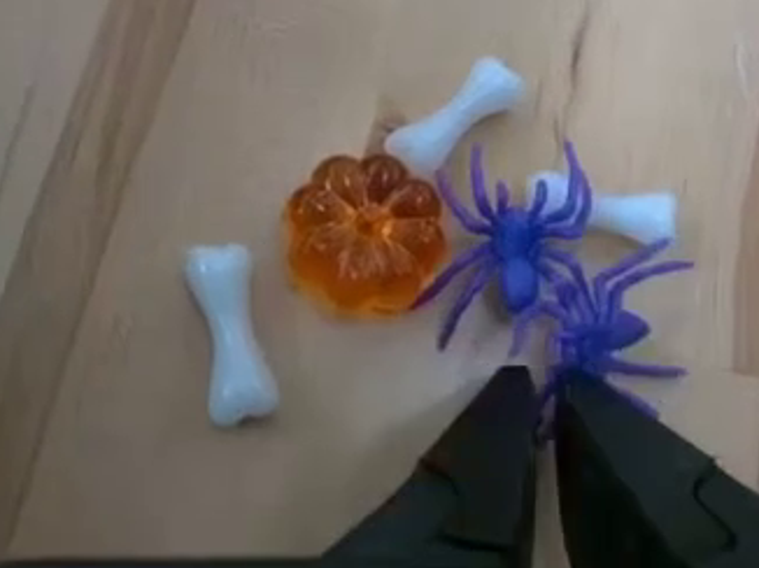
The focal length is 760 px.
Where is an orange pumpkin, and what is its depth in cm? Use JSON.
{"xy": [369, 247], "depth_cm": 10.8}
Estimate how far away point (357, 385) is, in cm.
10.9
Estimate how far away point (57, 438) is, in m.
0.100
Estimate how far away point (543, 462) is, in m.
0.105
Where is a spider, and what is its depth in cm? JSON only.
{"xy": [513, 259], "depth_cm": 11.6}
